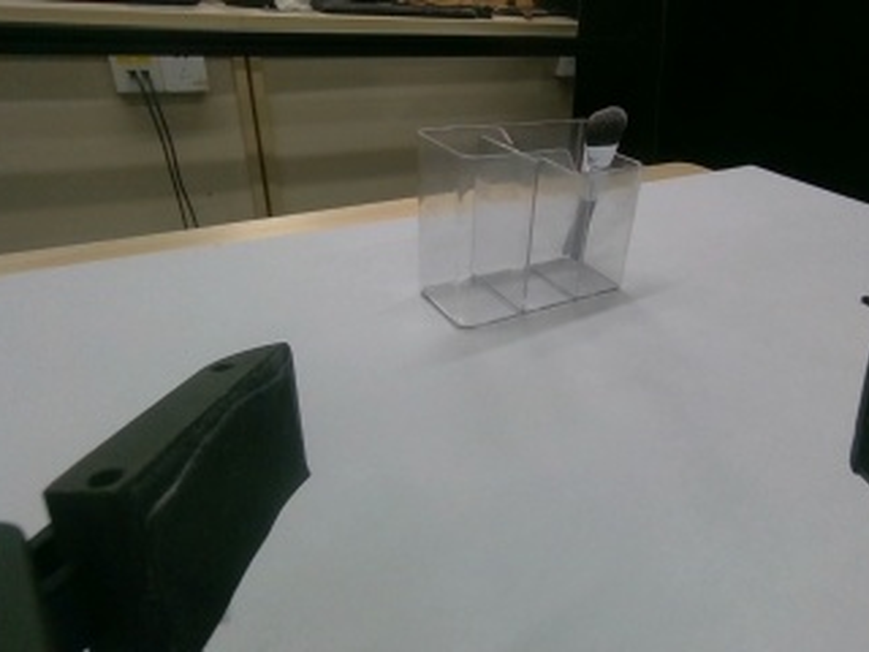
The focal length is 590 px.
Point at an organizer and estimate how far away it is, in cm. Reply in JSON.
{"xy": [525, 218], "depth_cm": 32.3}
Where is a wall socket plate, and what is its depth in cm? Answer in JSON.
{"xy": [177, 74], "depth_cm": 122.2}
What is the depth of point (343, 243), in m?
0.431
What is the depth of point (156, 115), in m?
1.232
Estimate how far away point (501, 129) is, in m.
0.354
